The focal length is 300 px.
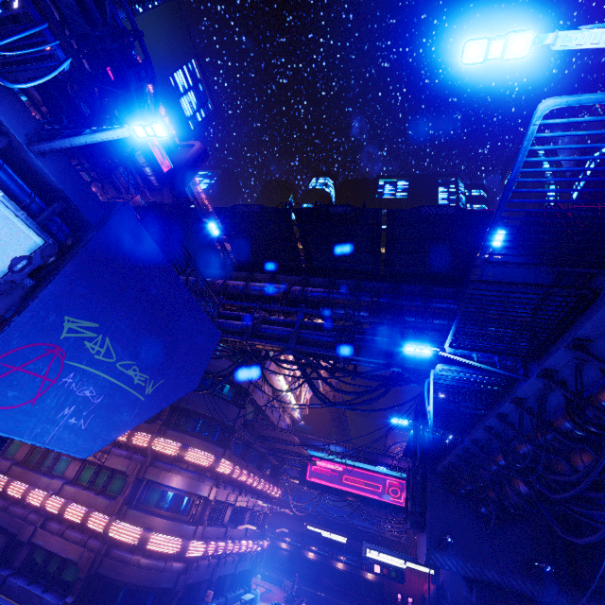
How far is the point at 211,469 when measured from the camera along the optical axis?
2061 centimetres

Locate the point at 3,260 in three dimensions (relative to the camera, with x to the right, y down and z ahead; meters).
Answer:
(-6.03, -0.85, 6.10)

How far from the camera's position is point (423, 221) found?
13148 mm

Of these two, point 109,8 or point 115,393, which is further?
point 109,8

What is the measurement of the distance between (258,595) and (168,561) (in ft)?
53.3

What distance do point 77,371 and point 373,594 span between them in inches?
2471

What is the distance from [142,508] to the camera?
18.8 meters

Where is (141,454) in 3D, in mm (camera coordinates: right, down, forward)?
(-11023, 10376, 20688)

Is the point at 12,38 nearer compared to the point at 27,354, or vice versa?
the point at 12,38

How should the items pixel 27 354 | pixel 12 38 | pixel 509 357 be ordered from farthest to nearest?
pixel 509 357 → pixel 27 354 → pixel 12 38

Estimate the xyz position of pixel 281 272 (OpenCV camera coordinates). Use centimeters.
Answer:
(-125, -175, 1780)

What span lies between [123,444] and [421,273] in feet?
72.8

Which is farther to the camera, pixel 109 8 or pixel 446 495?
pixel 446 495

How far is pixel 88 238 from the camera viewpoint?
25.7 feet

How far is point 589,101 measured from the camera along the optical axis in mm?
3633

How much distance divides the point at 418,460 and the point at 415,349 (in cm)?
415

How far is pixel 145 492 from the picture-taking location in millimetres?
19266

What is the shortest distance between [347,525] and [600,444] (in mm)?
58176

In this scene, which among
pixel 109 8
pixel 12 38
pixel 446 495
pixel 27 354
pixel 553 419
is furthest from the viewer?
pixel 446 495

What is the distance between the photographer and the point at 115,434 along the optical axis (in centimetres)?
918

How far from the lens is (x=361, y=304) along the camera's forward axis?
16.0 meters

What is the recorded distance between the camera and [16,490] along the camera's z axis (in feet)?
64.5

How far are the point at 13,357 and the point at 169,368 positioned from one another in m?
5.02
